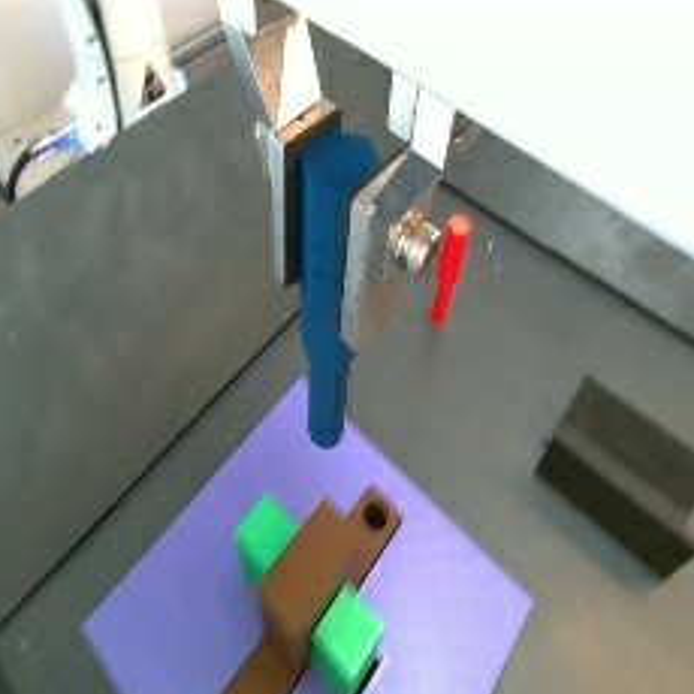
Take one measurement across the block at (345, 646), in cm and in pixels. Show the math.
Physical span: about 5.1 cm
Edge pixels: (324, 678), (371, 608)
Apparent span = sqrt((371 - 324)^2 + (678 - 608)^2) = 84 px
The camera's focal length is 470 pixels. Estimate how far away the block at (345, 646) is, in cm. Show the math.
Depth = focal length * physical span / apparent span = 470 * 5.1 / 84 = 28.5 cm
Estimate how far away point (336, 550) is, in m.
0.27
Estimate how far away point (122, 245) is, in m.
0.43
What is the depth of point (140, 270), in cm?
44.0
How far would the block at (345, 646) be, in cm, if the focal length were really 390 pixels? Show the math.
Depth = focal length * physical span / apparent span = 390 * 5.1 / 84 = 23.7 cm
